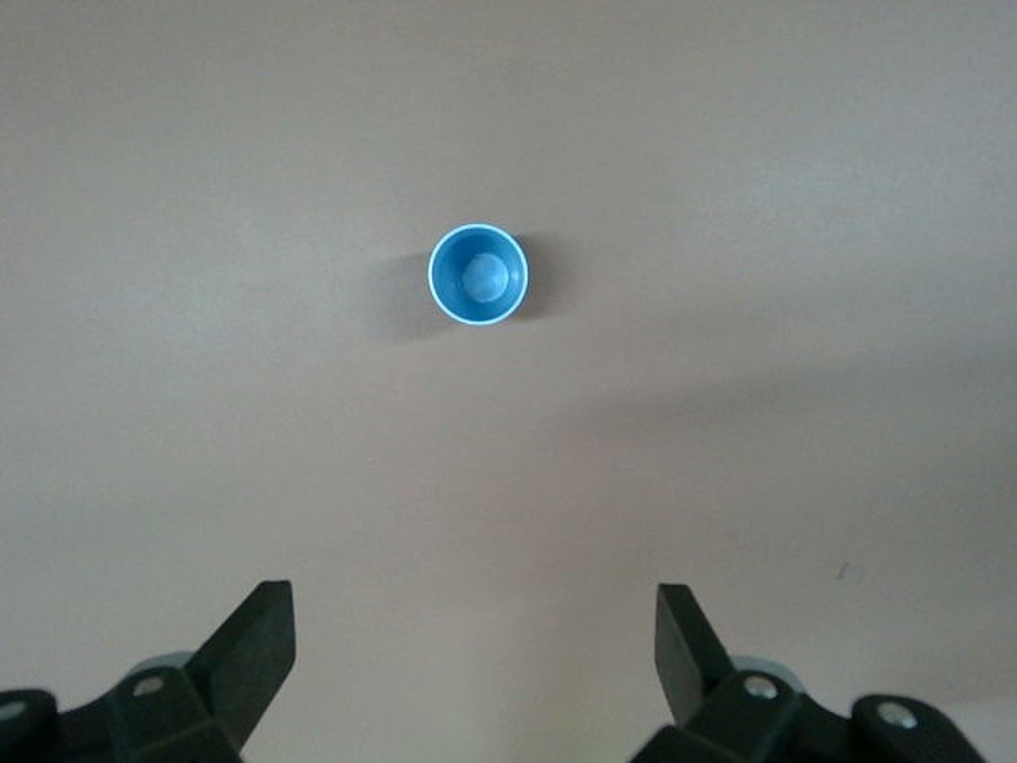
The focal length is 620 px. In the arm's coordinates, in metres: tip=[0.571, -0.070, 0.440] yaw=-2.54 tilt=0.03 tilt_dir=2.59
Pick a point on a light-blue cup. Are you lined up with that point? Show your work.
Light-blue cup: at (479, 274)
Spot straight below the gripper: (498, 401)
Gap right in the picture ~ -0.015 m
Gap up in the picture ~ 0.122 m
Picture right, in the arm's axes = (cos(yaw), sin(yaw)) = (cos(-2.54), sin(-2.54)) = (-0.824, -0.566)
Picture up, in the arm's axes = (-sin(yaw), cos(yaw)) = (0.566, -0.824)
Move = gap right * picture right + gap up * picture up = -0.015 * (-0.824, -0.566) + 0.122 * (0.566, -0.824) = (0.081, -0.092) m
Goal = tip + move = (0.571, -0.070) + (0.081, -0.092) = (0.652, -0.162) m
Length of the move = sqrt(0.081**2 + (-0.092)**2) = 0.123 m
Lined up (within 0.02 m)? 0.123 >= 0.02, so no
